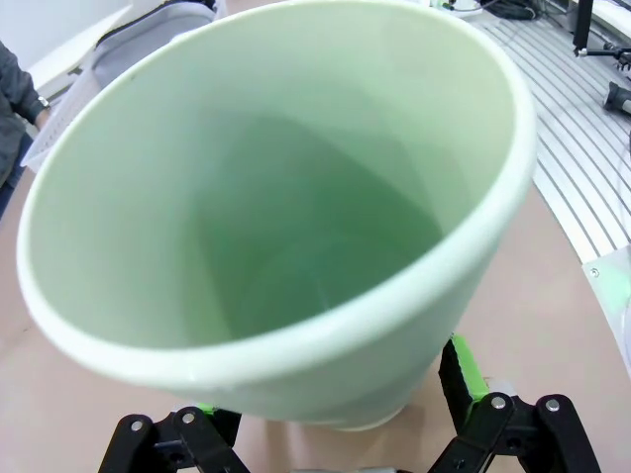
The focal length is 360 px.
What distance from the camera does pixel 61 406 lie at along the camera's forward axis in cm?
19.4

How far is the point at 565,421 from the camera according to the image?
0.241 ft

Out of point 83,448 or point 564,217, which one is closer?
point 83,448

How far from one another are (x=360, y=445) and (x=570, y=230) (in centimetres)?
34.5

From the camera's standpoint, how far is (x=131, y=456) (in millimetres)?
75

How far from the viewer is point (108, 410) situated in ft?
0.617

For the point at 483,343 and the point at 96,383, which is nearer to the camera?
the point at 483,343

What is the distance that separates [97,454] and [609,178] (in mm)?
607

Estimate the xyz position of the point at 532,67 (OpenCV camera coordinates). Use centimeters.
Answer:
(39.8, -31.2, 52.5)

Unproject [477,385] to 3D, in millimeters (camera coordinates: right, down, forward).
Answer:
(53, 48, 101)

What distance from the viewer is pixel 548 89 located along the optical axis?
19.05 inches

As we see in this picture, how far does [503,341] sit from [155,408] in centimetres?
20.5

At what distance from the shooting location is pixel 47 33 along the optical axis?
1476 mm

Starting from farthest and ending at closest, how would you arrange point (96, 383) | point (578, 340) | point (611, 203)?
point (611, 203) → point (96, 383) → point (578, 340)

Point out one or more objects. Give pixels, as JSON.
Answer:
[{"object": "cup", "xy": [285, 216]}]

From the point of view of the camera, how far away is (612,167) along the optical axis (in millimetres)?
367

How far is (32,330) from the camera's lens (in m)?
0.240

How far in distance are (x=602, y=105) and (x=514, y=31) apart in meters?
0.290
